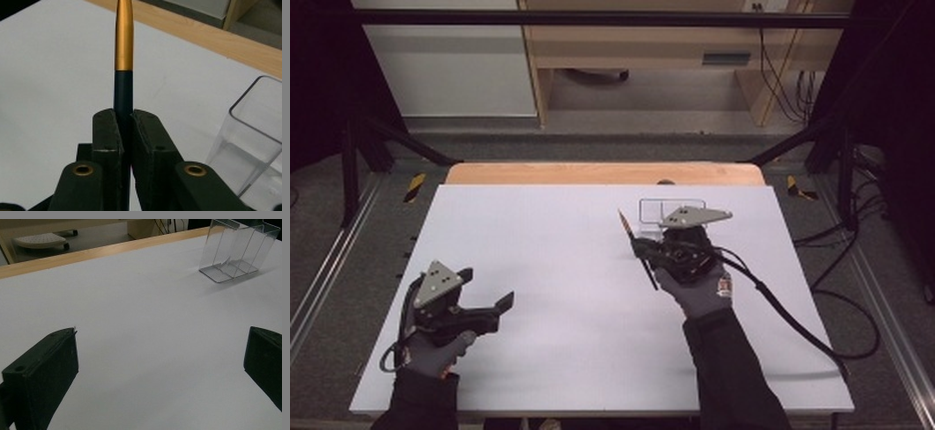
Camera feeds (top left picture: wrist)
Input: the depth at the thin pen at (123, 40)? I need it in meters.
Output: 0.093 meters from the camera.
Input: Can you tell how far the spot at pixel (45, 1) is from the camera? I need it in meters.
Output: About 0.532 meters from the camera.
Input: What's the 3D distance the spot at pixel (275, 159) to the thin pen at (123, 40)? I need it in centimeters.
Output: ~16.4 centimeters
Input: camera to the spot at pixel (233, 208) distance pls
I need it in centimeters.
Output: It's 5.8 centimeters away.
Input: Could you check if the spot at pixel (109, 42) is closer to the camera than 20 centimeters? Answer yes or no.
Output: no
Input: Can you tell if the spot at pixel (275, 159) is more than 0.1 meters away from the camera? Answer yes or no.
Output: yes
